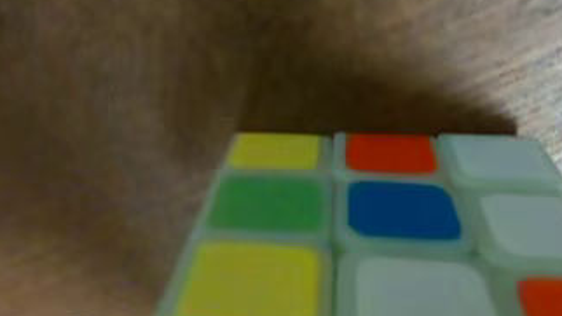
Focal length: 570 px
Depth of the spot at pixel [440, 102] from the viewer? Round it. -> 10 cm.
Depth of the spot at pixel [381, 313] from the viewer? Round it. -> 6 cm.
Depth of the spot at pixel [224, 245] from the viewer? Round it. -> 7 cm.
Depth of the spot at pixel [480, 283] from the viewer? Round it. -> 6 cm.
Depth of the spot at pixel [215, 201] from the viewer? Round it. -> 8 cm.
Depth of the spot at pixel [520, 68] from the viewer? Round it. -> 10 cm.
